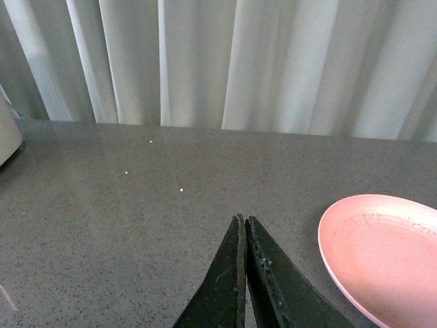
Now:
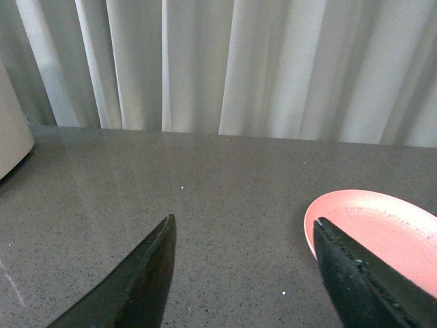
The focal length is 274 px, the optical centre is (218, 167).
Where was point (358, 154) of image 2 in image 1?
[373, 151]
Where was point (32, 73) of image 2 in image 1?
[20, 63]
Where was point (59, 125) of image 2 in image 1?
[50, 118]
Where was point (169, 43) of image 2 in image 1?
[166, 29]
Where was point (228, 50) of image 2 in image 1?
[232, 36]
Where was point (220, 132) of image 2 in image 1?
[223, 126]
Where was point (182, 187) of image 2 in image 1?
[181, 190]
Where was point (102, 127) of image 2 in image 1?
[97, 121]
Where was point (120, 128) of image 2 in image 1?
[116, 122]
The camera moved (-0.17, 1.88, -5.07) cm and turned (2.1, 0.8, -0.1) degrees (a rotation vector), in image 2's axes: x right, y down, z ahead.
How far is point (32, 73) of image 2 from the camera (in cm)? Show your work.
In image 1: (20, 63)
Lens distortion: small
Corrected for the turn = (20, 63) rotated by (-2.1, -0.8, 0.1) degrees = (17, 73)
Shift in x = 17 - 32 = -15 px
Pixels from centre = 17 - 218 = -201 px
Depth = (focal length * move right - pixels from centre * move ahead) / shift = (274 * (-0.17) - (-201) * (-5.07)) / (-15) = (-46.58 - 1019.07) / (-15) = -1065.65 / (-15) = 71.0 cm
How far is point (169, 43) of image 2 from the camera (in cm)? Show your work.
In image 1: (166, 29)
Lens distortion: small
Corrected for the turn = (166, 29) rotated by (-2.1, -0.8, 0.1) degrees = (163, 41)
Shift in x = 163 - 169 = -6 px, too small to triangulate
Estimated depth: about 59.7 cm
